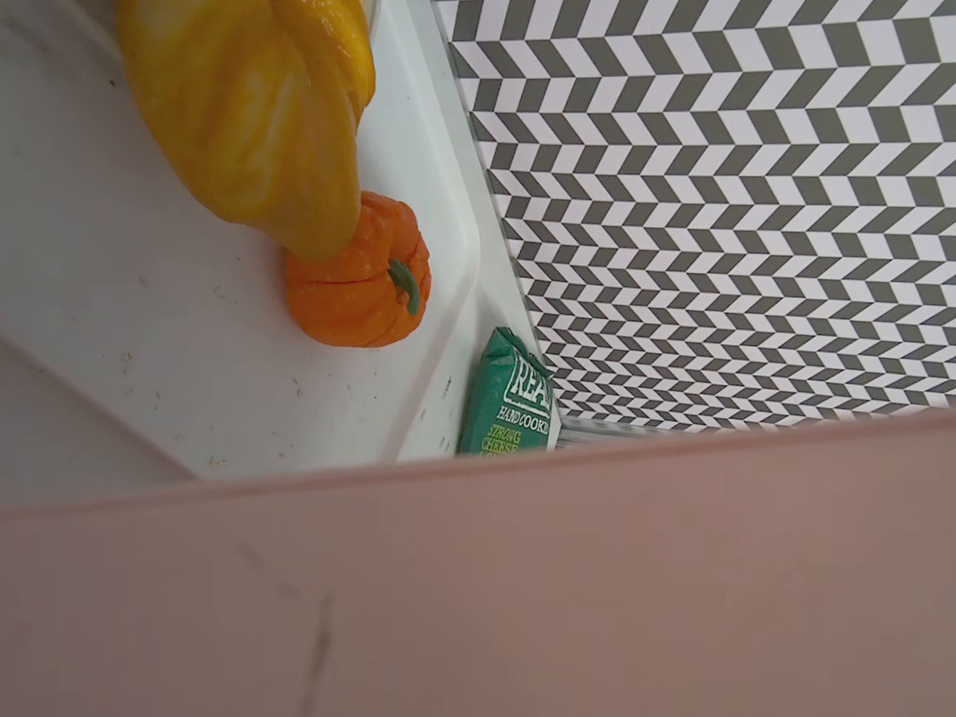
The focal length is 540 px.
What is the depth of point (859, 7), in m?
0.308
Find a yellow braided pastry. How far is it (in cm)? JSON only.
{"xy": [251, 82], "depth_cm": 16.3}
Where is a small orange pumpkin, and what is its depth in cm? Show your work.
Position in the image: (364, 282)
Edges: (301, 328), (421, 238)
Apparent span = sqrt((421 - 301)**2 + (328 - 238)**2) = 150 px
Actual span ~ 7.4 cm
Distance from the camera = focal length * actual span / apparent span = 540 * 7.4 / 150 = 26.6 cm
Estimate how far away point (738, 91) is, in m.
0.362
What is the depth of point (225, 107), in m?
0.162
